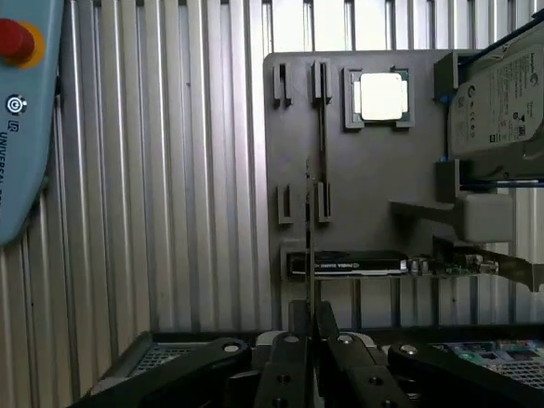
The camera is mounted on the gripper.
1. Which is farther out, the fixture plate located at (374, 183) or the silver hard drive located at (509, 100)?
the fixture plate
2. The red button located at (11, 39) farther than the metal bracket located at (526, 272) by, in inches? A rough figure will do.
roughly 2 inches
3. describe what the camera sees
A black gripper is over a ribbed metal table with a grey fixture holding computer parts, and part of a blue pendant shows at the left.
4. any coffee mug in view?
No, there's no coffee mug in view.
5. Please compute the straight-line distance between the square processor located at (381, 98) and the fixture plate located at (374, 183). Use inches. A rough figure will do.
roughly 3 inches
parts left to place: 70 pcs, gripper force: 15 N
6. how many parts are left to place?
There are 70 pcs left to place.
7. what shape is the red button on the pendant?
Round
